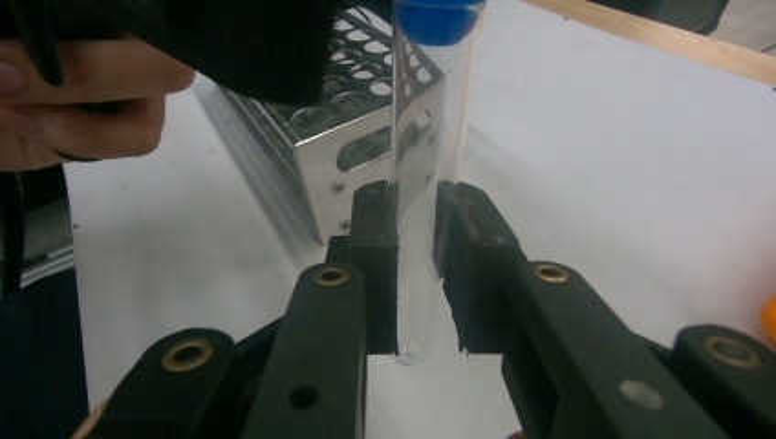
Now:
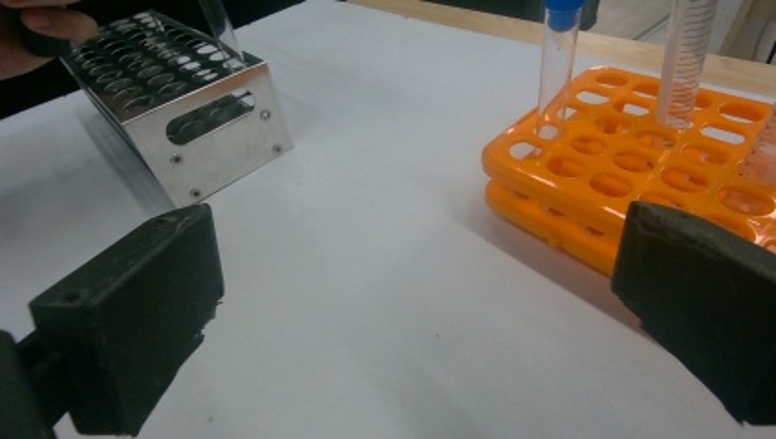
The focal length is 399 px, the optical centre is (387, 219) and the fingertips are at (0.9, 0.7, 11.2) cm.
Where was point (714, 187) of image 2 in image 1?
out of view
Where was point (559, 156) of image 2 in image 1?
out of view
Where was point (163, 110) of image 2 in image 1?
[341, 131]
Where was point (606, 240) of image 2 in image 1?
out of view
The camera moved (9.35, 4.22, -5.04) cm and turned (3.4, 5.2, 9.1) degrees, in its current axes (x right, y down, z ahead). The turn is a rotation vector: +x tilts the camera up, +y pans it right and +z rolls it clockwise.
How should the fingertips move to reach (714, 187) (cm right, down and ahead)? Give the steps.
Match in image 1: out of view, so can't triangulate
Depth by eye ≈ 17.2 cm
Right of the camera ≈ 14.3 cm
Down from the camera ≈ -1.4 cm
Offset = (right, down, depth) - fingertips = (14.3, -1.4, 17.2) - (0.9, 0.7, 11.2) = (13.4, -2.1, 6.0) cm
Would the fingertips close on that exact spot? no
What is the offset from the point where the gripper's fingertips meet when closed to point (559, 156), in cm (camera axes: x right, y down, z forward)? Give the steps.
Match in image 1: out of view, so can't triangulate
Depth by eye ≈ 20.2 cm
Right of the camera = (x - centre x) · depth / focal length = (559 - 387) · 20.2 / 399 = 8.7 cm
Down from the camera = (y - centre y) · depth / focal length = (156 - 219) · 20.2 / 399 = -3.2 cm
Offset = (right, down, depth) - fingertips = (8.7, -3.2, 20.2) - (0.9, 0.7, 11.2) = (7.8, -3.9, 9.0) cm
Would the fingertips close on that exact spot? no
